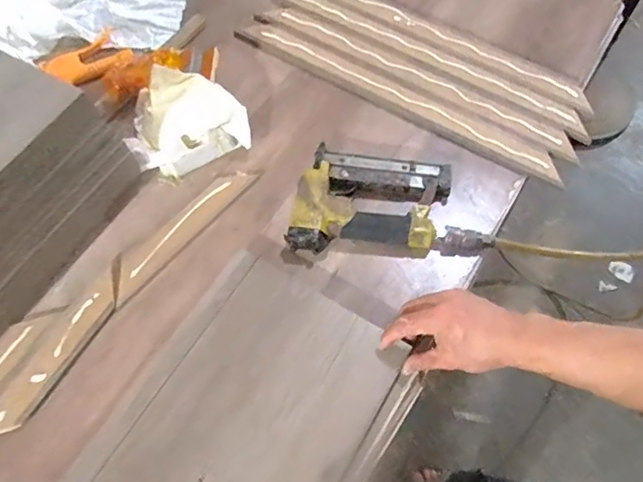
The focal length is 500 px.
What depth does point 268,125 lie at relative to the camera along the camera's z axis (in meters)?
0.70

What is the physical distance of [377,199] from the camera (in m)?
0.63

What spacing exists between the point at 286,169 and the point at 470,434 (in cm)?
104.1

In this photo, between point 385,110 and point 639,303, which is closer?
point 385,110

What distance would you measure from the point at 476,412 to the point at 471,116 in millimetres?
968

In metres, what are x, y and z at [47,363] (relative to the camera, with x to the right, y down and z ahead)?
(-0.298, 0.133, 0.576)

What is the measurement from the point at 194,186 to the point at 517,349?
44.1cm

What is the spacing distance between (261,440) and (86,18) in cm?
64.2

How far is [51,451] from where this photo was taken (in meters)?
0.54

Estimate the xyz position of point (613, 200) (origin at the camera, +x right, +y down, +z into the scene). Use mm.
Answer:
(972, -137, 1598)

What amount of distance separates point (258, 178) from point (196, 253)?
0.13m

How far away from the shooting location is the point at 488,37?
79.0 cm

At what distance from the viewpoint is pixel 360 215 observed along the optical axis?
620mm

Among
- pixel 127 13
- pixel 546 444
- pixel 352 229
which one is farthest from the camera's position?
pixel 546 444

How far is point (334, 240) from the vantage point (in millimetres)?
623

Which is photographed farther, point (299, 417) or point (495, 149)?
point (495, 149)

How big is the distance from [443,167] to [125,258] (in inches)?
16.16

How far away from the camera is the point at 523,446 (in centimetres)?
133.8

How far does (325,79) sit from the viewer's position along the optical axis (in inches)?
28.87

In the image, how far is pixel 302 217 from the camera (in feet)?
1.97

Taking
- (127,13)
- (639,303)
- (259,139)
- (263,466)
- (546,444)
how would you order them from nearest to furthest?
(263,466) → (259,139) → (127,13) → (546,444) → (639,303)

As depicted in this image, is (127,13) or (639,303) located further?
(639,303)

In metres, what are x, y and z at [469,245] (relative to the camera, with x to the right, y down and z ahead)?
(0.180, 0.005, 0.597)
